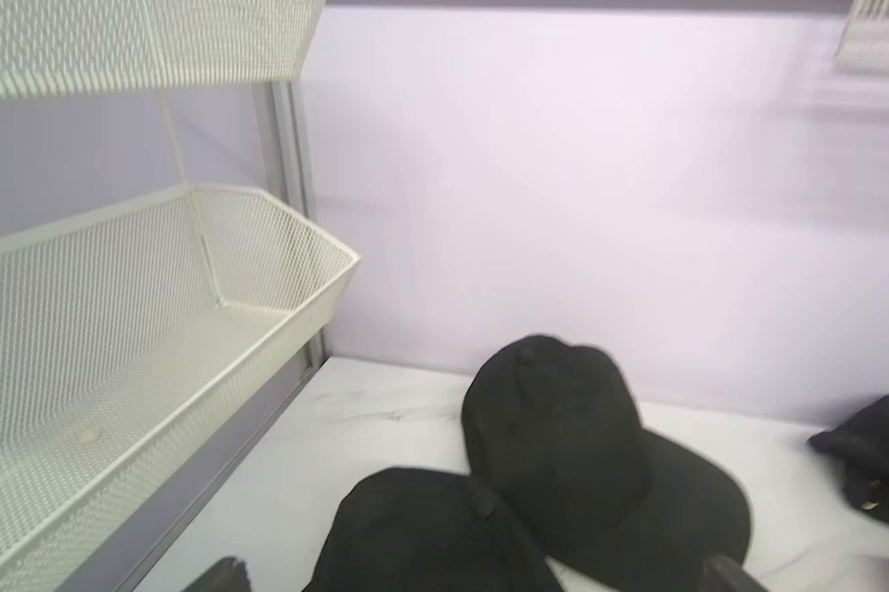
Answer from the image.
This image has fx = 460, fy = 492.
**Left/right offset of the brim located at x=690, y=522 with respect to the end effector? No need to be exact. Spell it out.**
Right by six inches.

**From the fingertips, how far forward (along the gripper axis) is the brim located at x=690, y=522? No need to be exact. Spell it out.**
Seven inches.

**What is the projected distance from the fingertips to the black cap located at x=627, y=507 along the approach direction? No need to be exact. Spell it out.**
Seven inches.

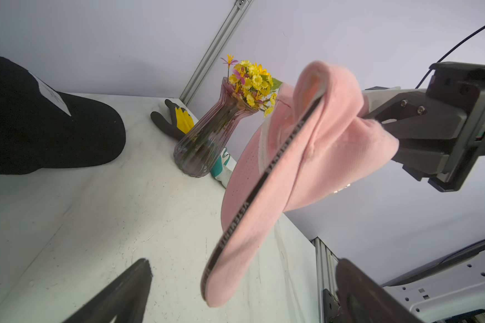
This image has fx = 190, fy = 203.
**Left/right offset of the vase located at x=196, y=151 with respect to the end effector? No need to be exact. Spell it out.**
Left by four inches.

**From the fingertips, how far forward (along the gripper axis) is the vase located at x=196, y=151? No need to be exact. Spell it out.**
Thirteen inches.

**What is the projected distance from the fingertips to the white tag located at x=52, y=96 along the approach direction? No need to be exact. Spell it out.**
Nine inches.

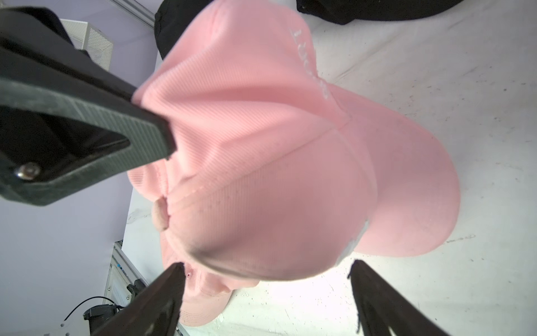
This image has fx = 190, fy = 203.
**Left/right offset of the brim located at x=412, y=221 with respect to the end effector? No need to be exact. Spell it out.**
Right by six inches.

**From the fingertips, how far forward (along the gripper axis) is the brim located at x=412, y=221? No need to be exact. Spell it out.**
Four inches.

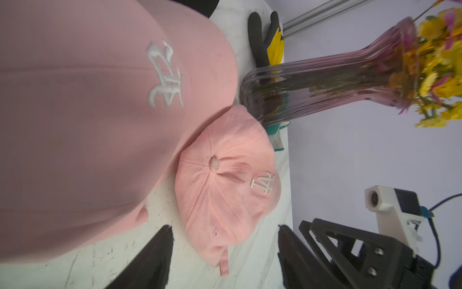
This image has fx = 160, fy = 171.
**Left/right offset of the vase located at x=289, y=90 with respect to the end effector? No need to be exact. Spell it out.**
Right by four inches.

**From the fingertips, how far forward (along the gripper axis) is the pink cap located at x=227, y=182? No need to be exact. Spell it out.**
Four inches.

